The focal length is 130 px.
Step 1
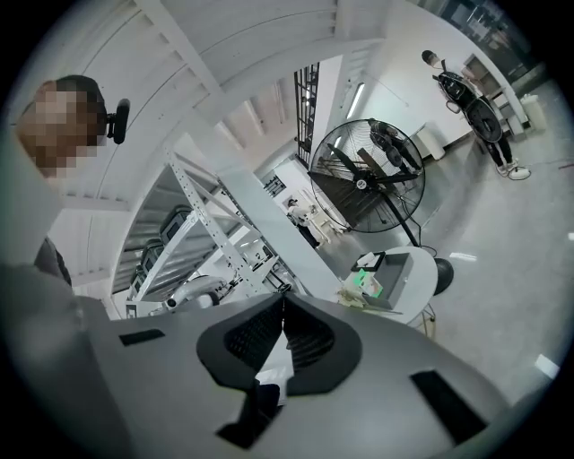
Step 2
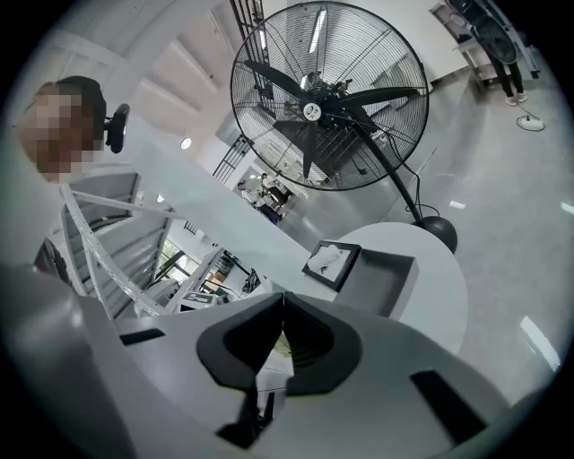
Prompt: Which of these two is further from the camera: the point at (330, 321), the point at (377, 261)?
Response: the point at (377, 261)

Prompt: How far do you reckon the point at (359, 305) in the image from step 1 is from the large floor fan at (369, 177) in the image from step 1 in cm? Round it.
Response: approximately 75 centimeters

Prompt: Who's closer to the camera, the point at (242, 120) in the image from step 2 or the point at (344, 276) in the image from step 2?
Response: the point at (344, 276) in the image from step 2

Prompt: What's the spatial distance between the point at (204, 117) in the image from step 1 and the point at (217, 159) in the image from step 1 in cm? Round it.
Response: approximately 67 centimeters

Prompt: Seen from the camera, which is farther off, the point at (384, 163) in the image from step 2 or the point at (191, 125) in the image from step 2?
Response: the point at (191, 125) in the image from step 2

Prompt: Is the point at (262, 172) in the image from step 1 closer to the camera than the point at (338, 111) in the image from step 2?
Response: no

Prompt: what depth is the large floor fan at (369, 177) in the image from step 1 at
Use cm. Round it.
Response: approximately 76 centimeters

